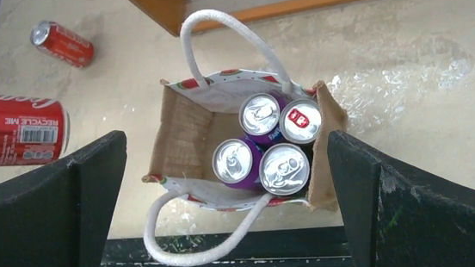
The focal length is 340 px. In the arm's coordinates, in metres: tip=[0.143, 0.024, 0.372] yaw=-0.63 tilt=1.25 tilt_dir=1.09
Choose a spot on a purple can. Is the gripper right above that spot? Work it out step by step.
Purple can: pixel (236, 158)
Spot straight below the gripper: (317, 180)
Error right in the image ~ -0.102 m
Error up in the image ~ 0.033 m
Image right, in the arm's axes = (cos(yaw), sin(yaw)) = (cos(-0.63), sin(-0.63)) = (0.808, -0.589)
Image up, in the arm's axes = (-sin(yaw), cos(yaw)) = (0.589, 0.808)
Move = error right * image right + error up * image up = -0.102 * (0.808, -0.589) + 0.033 * (0.589, 0.808) = (-0.063, 0.087) m
Goal = tip + move = (0.143, 0.024) + (-0.063, 0.087) = (0.080, 0.111) m
Distance to move = sqrt((-0.063)**2 + 0.087**2) = 0.107 m
Lined up (within 0.02 m)? 0.107 >= 0.02, so no
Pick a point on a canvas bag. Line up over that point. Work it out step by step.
Canvas bag: pixel (201, 105)
Spot straight below the gripper: (317, 180)
Error right in the image ~ -0.181 m
Error up in the image ~ 0.126 m
Image right, in the arm's axes = (cos(yaw), sin(yaw)) = (cos(-0.63), sin(-0.63)) = (0.808, -0.589)
Image up, in the arm's axes = (-sin(yaw), cos(yaw)) = (0.589, 0.808)
Move = error right * image right + error up * image up = -0.181 * (0.808, -0.589) + 0.126 * (0.589, 0.808) = (-0.072, 0.208) m
Goal = tip + move = (0.143, 0.024) + (-0.072, 0.208) = (0.071, 0.232) m
Distance to move = sqrt((-0.072)**2 + 0.208**2) = 0.220 m
Lined up already (within 0.02 m)? 0.220 >= 0.02, so no
